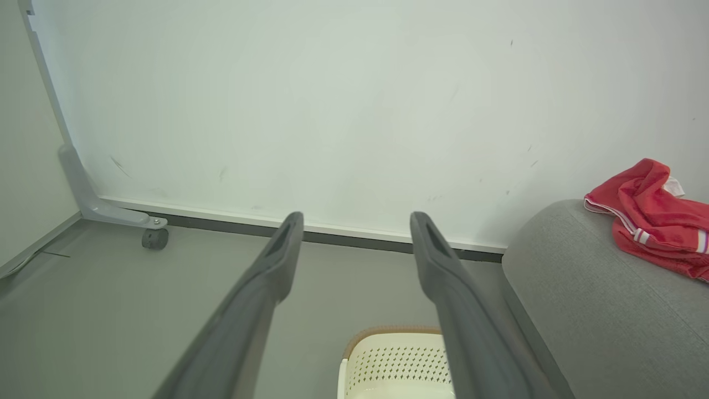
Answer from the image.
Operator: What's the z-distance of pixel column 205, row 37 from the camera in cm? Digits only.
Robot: 51.3
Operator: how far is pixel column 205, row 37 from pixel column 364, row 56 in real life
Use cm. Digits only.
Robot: 31.9
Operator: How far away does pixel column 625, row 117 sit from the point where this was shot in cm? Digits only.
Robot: 61.9
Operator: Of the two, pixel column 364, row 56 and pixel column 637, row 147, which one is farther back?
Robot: pixel column 637, row 147
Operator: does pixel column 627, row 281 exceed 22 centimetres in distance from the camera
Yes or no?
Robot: Yes
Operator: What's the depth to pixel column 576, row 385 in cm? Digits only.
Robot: 44.5
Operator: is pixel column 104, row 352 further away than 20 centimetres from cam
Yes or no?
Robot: Yes
